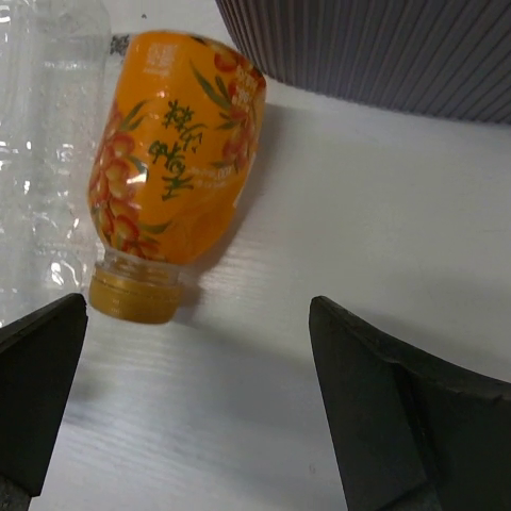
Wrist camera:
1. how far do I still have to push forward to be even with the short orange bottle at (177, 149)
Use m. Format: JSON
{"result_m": 0.050}
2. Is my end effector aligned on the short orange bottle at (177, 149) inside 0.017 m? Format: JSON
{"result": false}
